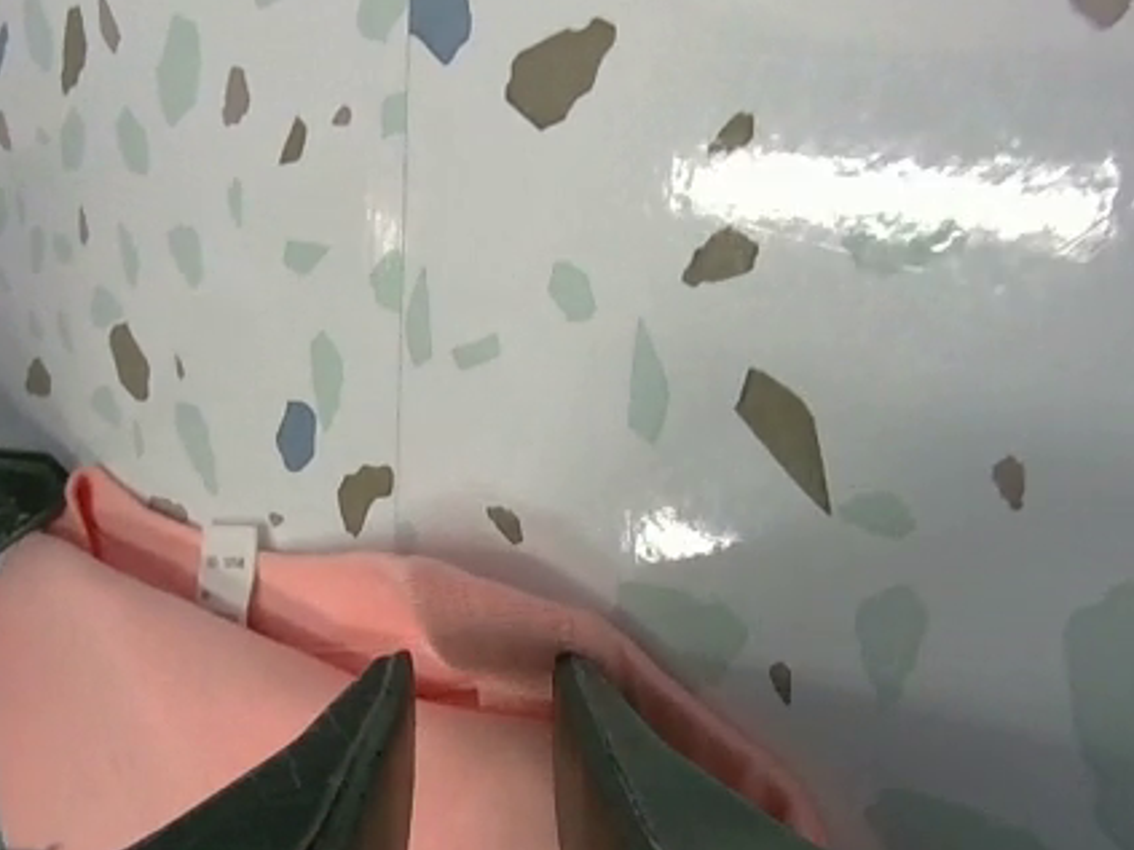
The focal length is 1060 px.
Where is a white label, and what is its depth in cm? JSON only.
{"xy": [229, 545], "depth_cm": 22.0}
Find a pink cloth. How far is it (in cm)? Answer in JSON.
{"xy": [132, 703], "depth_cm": 23.1}
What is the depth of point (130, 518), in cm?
25.9
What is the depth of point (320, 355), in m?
0.190
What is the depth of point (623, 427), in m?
0.142
